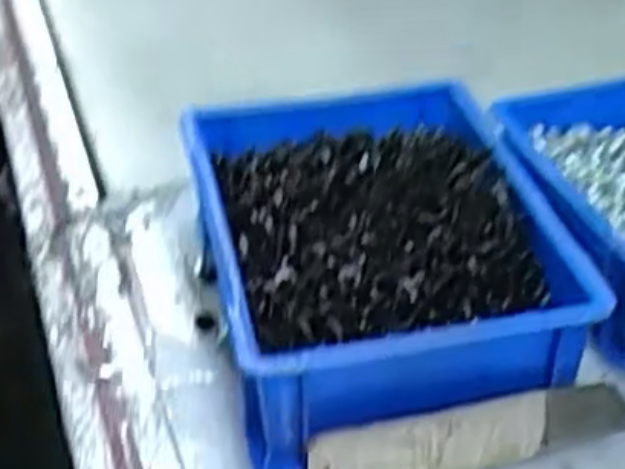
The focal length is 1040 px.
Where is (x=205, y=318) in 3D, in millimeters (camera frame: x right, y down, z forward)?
(-49, 39, 483)

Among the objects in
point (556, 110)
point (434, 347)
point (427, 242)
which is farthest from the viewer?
point (556, 110)

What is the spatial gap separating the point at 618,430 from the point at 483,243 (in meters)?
0.094

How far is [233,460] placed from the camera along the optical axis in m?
0.417

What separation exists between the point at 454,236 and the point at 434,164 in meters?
0.050

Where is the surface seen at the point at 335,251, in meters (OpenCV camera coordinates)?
(0.009, 0.007, 0.422)

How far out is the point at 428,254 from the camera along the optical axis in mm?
417

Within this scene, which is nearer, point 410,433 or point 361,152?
point 410,433

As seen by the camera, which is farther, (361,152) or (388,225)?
(361,152)

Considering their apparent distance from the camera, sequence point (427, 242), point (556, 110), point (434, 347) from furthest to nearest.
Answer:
point (556, 110), point (427, 242), point (434, 347)

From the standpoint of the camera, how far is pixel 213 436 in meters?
0.427

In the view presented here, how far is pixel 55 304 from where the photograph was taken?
496mm

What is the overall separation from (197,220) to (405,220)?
0.145 meters

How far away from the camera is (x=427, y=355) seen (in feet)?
1.254

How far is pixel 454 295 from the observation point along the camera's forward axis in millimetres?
406

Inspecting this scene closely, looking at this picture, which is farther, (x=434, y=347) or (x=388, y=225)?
(x=388, y=225)

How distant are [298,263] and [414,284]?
0.049 m

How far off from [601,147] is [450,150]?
0.096 metres

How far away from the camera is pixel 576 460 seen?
410mm

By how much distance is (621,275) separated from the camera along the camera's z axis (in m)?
0.422

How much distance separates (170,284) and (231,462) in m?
0.121

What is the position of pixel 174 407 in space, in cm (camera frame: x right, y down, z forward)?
(-5.7, 7.3, 44.1)

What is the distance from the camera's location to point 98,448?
42.4cm
